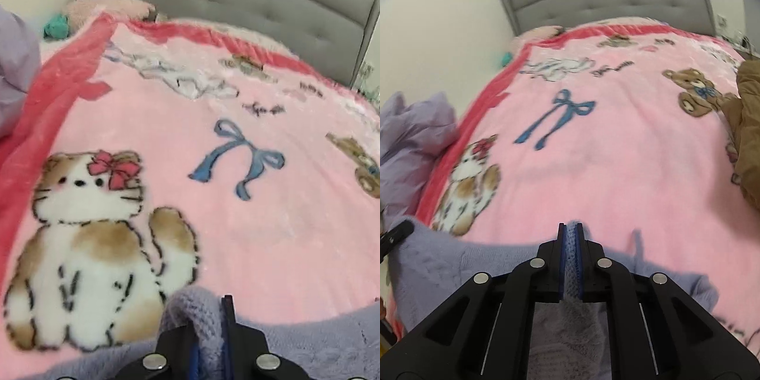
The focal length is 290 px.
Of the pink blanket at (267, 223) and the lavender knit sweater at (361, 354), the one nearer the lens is the lavender knit sweater.
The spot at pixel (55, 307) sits 18.9 centimetres from the camera.
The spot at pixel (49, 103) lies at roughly 40.2 centimetres from the camera.
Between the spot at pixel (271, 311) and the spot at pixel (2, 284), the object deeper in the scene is the spot at pixel (271, 311).
